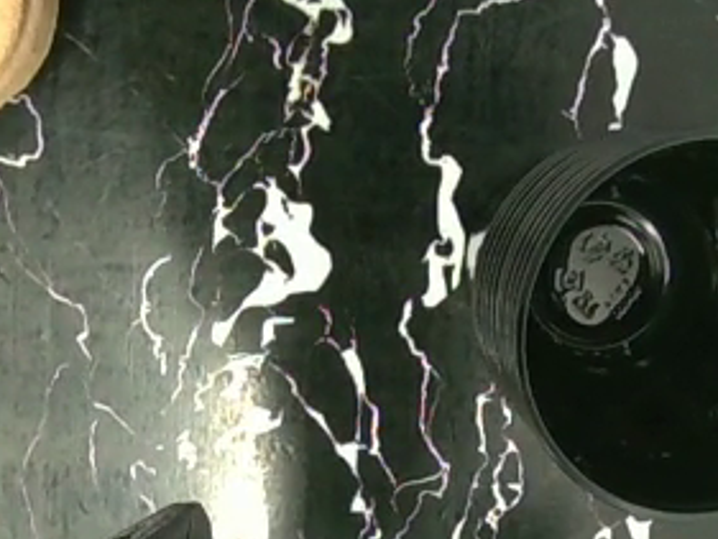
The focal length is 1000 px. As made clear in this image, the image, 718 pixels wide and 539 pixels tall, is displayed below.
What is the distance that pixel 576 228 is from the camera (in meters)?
0.313

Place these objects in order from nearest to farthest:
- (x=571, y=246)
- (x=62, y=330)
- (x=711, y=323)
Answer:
(x=711, y=323)
(x=571, y=246)
(x=62, y=330)

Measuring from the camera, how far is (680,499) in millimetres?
222

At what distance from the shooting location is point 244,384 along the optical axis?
1.174 feet

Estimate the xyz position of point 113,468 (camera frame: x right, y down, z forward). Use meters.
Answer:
(-0.085, 0.070, 0.359)

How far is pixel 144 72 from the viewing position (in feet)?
1.130

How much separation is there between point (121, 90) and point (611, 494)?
0.696 ft

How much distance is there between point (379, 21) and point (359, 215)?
64mm

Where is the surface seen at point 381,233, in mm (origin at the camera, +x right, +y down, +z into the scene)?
(9, -12, 354)

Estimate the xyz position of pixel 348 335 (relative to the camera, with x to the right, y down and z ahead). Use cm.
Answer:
(-0.3, 2.4, 35.8)

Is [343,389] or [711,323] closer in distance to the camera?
[711,323]

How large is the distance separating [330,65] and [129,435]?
0.473 ft

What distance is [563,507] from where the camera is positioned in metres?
0.370

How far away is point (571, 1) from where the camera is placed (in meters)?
0.348

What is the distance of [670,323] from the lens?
0.982ft

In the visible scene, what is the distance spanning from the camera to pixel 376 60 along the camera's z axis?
13.67 inches

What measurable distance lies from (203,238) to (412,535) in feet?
0.429

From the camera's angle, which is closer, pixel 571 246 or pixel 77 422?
pixel 571 246

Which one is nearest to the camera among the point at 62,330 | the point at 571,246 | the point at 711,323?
the point at 711,323

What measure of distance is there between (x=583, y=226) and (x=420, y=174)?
0.065m

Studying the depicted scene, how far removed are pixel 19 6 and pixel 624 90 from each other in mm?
194

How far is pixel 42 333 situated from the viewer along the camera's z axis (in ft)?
1.156
